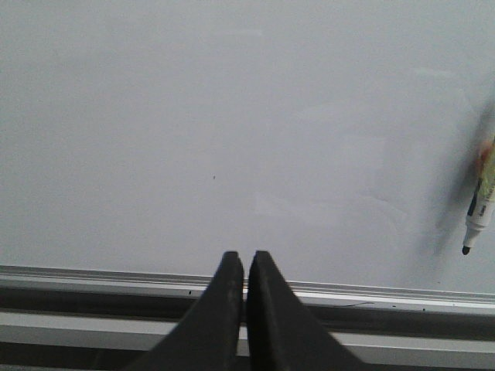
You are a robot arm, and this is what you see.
TCP lateral offset to the marker at (x=478, y=212) - right: 16.1 centimetres
the marker at (x=478, y=212) distance along gripper axis - 13.9 centimetres
